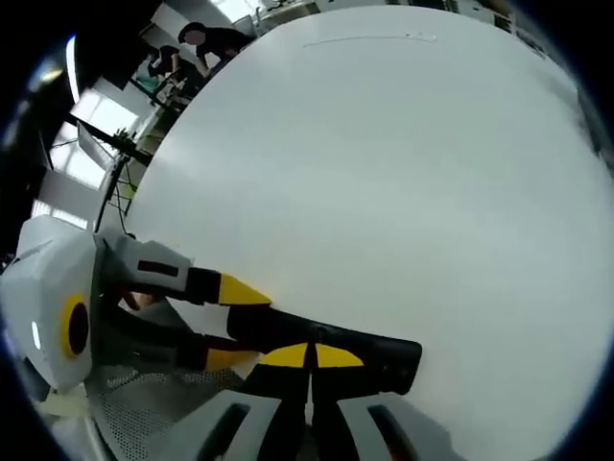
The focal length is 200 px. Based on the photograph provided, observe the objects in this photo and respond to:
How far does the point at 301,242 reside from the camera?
164 millimetres

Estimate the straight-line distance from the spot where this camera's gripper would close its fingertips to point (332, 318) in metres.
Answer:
0.013

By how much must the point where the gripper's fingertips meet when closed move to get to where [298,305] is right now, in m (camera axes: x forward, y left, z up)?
(0.024, 0.019, 0.009)

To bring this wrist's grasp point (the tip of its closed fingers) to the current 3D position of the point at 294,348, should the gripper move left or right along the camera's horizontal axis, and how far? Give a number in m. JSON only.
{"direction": "left", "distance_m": 0.019}

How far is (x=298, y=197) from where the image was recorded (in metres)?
0.176

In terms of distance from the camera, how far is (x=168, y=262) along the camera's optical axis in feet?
0.345

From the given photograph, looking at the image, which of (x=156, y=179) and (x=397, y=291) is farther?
(x=156, y=179)

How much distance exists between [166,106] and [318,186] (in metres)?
2.060

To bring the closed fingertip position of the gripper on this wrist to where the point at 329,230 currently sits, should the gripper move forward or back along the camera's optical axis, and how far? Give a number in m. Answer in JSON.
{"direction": "forward", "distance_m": 0.029}

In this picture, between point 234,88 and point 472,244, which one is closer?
point 472,244

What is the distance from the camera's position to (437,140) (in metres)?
0.133

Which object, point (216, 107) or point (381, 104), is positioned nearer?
point (381, 104)

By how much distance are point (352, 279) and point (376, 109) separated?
17.2 cm

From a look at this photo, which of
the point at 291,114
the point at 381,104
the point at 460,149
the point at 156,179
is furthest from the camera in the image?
the point at 156,179

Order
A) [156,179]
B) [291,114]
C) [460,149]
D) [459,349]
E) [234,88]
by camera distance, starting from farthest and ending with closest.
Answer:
[156,179]
[234,88]
[291,114]
[460,149]
[459,349]

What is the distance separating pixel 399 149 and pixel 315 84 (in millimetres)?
174

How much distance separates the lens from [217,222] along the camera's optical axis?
0.217 metres

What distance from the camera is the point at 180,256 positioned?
112 millimetres

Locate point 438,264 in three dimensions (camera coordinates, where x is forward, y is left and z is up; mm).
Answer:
(116, -88, -13)

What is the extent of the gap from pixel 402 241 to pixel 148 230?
1.460 ft

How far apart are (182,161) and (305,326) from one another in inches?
15.17

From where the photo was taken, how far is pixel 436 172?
0.425 feet

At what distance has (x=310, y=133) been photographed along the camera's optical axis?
0.633 ft

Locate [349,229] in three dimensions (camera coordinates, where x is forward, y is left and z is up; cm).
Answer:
(15.0, -3.1, 1.3)

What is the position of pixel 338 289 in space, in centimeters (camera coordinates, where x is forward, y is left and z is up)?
(14.2, -2.1, -3.1)

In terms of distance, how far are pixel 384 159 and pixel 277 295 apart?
5.67 inches

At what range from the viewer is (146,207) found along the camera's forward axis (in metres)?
0.367
